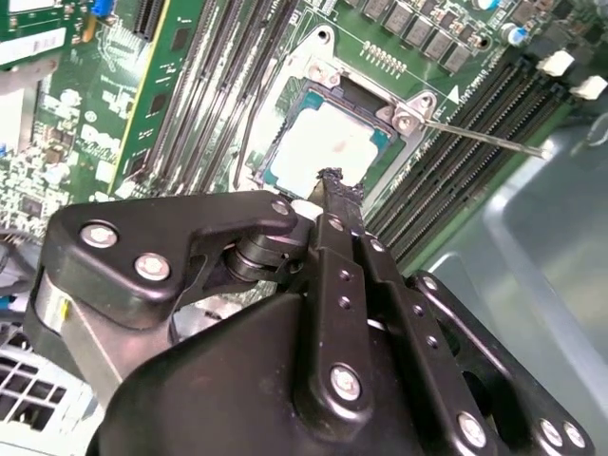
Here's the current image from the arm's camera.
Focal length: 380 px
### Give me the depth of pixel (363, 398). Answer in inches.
2.4

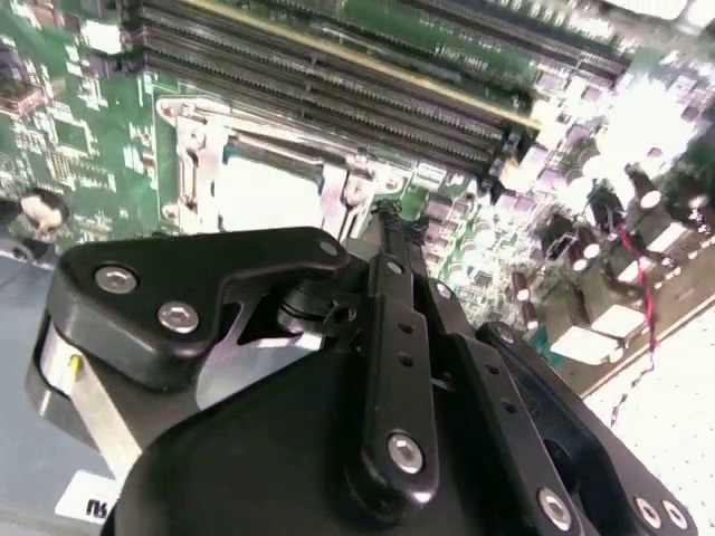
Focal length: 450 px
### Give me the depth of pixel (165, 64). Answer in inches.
6.3

